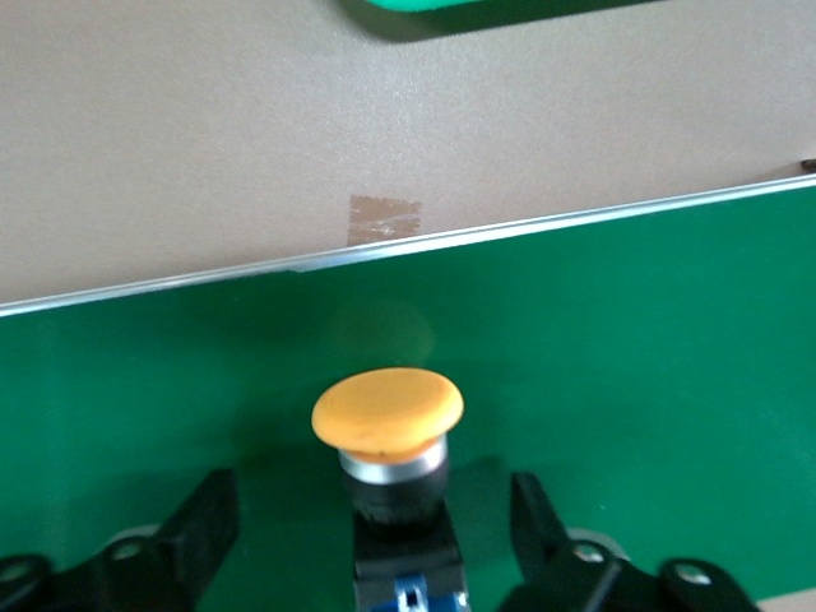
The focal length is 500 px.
### The gripper tips — how far from the yellow-orange button located at <380, 415>? I need it in cm. Leave out the unit.
5.1

